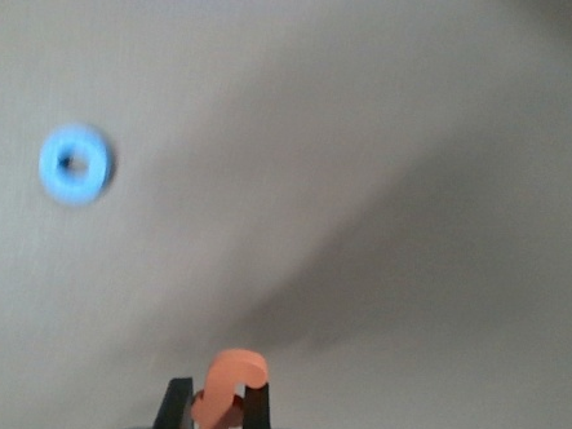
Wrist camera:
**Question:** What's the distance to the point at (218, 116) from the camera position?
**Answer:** Roughly 19.2 centimetres from the viewpoint.

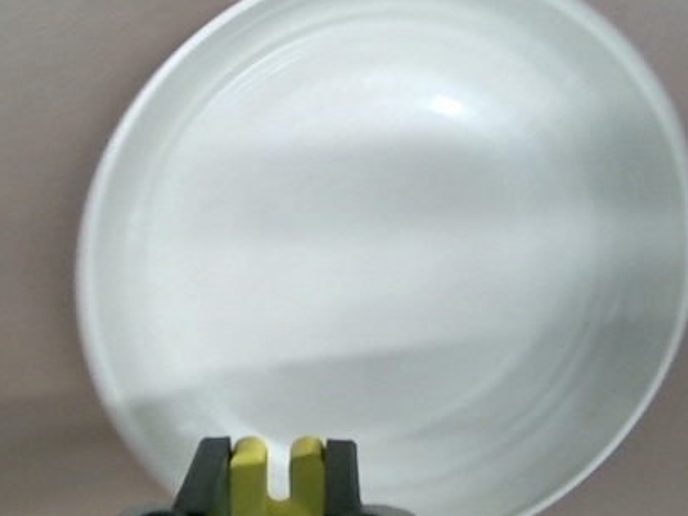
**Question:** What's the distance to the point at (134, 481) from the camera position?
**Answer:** Roughly 23.8 centimetres from the viewpoint.

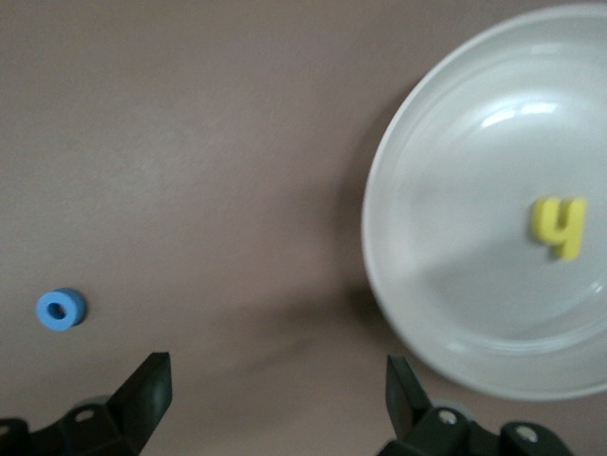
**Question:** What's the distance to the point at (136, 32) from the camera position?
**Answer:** Roughly 20.2 centimetres from the viewpoint.

